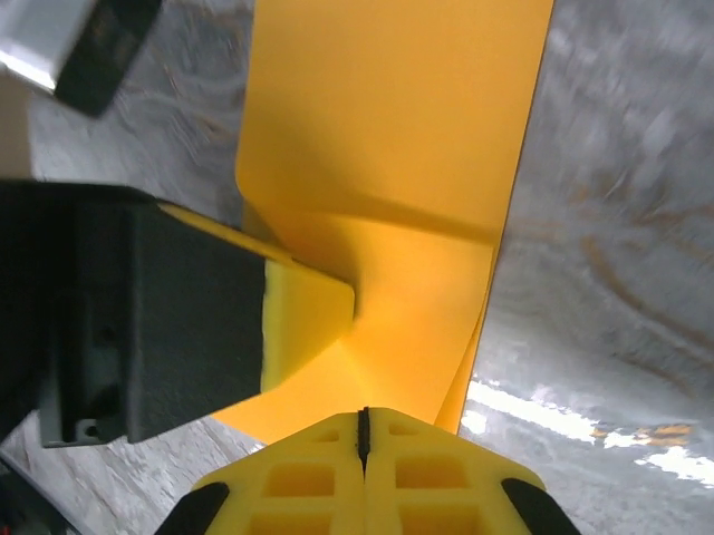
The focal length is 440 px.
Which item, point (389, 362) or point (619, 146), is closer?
point (619, 146)

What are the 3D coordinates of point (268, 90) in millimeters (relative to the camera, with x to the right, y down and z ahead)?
(-31, -61, 149)

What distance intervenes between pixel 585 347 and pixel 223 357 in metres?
0.091

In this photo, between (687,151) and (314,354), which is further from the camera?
(314,354)

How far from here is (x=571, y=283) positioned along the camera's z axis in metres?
0.109

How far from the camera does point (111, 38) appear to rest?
0.365 feet

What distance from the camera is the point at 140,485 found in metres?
0.240

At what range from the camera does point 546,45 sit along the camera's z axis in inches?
4.08

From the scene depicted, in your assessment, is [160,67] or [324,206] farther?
[160,67]

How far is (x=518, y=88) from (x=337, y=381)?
108mm

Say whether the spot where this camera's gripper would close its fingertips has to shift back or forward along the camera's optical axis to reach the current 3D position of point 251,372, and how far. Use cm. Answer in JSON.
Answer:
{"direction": "forward", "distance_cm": 1.9}

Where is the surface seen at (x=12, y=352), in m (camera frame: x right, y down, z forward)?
(-0.071, 0.017, 0.088)

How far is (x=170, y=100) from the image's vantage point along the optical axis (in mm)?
176

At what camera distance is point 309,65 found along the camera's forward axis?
0.139 metres

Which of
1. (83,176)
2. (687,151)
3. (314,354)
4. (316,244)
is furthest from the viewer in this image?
(83,176)

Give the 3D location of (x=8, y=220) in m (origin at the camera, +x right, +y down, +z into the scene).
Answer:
(-0.065, -0.009, 0.080)

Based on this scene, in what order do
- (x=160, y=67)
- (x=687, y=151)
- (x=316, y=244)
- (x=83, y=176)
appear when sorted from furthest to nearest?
(x=83, y=176)
(x=160, y=67)
(x=316, y=244)
(x=687, y=151)

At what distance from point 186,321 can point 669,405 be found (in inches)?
4.60

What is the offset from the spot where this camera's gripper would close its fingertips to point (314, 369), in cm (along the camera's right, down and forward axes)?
(-1.7, 0.2, 6.5)

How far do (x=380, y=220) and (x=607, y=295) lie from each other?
65 mm

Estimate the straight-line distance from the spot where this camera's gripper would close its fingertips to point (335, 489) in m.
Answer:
0.032

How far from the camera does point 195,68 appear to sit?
0.543ft

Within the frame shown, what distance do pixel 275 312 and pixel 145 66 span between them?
0.136m

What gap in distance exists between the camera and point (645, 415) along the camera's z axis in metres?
0.105

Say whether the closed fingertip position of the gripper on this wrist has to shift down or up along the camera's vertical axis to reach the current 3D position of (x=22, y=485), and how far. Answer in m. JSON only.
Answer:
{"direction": "down", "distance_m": 0.131}

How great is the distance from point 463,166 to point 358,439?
3.04 inches

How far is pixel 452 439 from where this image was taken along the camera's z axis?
0.246 feet
